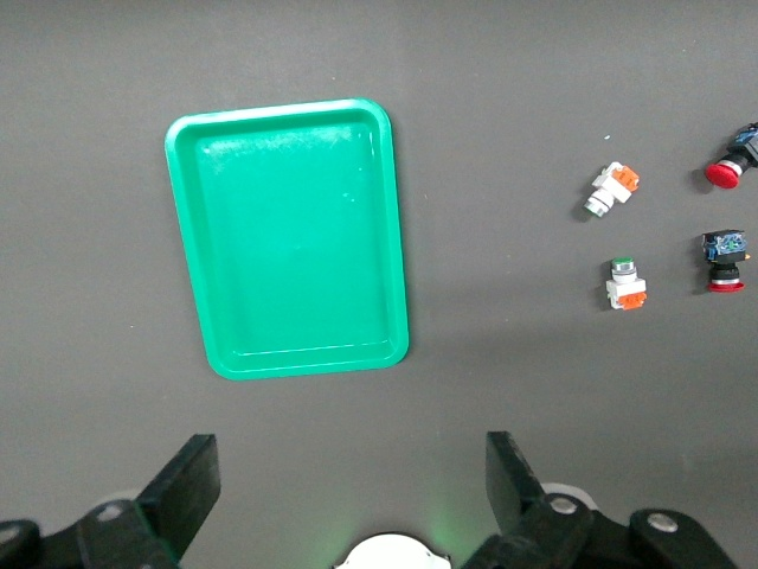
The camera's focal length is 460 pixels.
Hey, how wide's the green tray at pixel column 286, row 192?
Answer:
264 mm.
